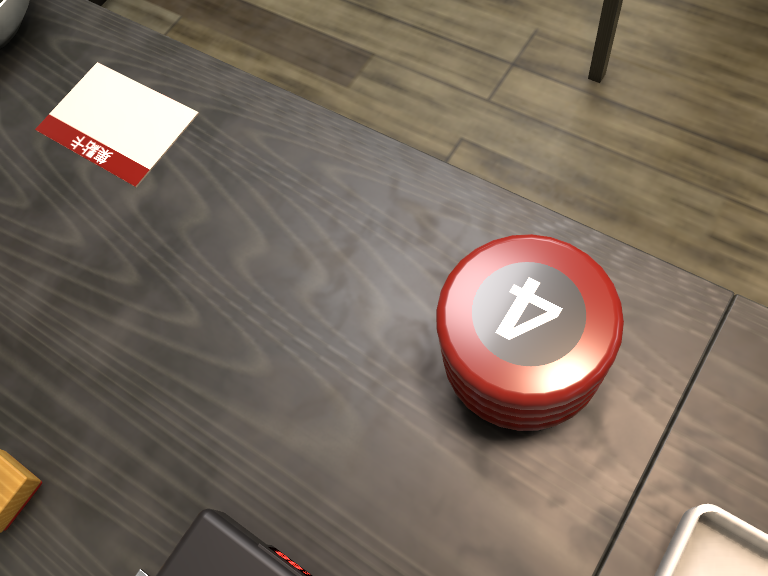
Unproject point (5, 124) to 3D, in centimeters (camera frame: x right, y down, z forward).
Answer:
(-32.4, -14.0, 56.2)

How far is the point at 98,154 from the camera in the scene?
1.746 feet

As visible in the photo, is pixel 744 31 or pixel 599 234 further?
pixel 744 31

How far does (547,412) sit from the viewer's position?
352 mm

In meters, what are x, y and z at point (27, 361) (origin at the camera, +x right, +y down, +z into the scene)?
(-0.253, 0.052, 0.467)

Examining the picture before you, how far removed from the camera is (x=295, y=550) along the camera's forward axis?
39.0 centimetres

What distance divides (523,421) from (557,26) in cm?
153.1

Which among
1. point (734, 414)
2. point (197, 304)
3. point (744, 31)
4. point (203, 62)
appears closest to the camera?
point (734, 414)

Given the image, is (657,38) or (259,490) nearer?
(259,490)

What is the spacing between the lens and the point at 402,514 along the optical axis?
0.389m

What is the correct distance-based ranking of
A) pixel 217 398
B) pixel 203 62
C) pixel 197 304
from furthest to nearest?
pixel 203 62
pixel 197 304
pixel 217 398

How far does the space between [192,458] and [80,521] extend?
0.260ft

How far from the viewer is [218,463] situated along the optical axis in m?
0.418

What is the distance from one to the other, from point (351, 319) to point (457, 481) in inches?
4.96

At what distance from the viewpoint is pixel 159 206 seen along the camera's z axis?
1.656ft

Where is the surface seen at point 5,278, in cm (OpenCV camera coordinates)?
(-28.7, -0.7, 49.8)

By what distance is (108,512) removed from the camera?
0.415m

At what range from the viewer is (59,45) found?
0.592m

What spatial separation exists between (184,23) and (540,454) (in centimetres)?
181.8

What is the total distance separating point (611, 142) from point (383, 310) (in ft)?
4.051

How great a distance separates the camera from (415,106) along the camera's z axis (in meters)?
1.627

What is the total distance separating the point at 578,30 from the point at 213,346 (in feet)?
4.946

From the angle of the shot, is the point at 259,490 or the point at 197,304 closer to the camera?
the point at 259,490
